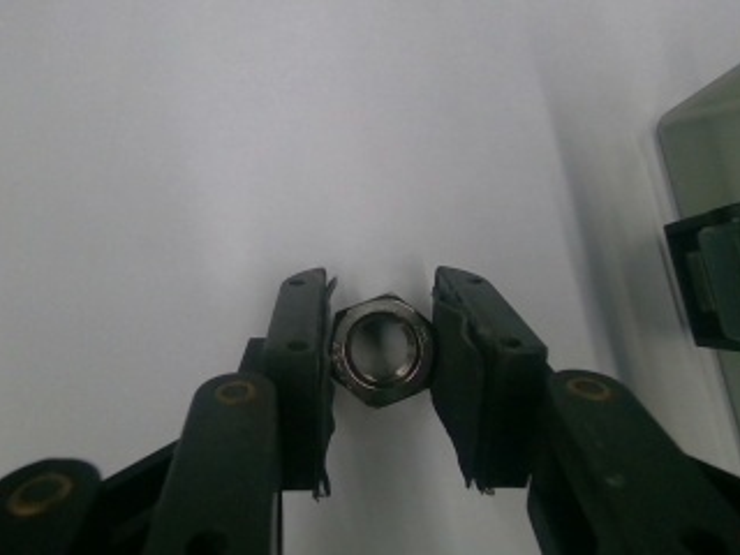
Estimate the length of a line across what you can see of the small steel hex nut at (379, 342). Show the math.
True size ≈ 1.8 cm
Edge pixels: (365, 304), (400, 399)
Size in pixels = √((400 - 365)² + (399 - 304)²) = 101 px
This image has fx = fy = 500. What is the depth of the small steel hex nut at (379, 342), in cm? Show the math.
Distance from the camera = focal length × true size / size in pixels = 500 × 1.8 / 101 = 8.9 cm
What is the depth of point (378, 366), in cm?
11.0
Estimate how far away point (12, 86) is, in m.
0.116
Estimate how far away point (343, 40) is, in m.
0.117
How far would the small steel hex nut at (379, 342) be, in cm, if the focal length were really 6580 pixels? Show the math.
Distance from the camera = focal length × true size / size in pixels = 6580 × 1.8 / 101 = 117.3 cm
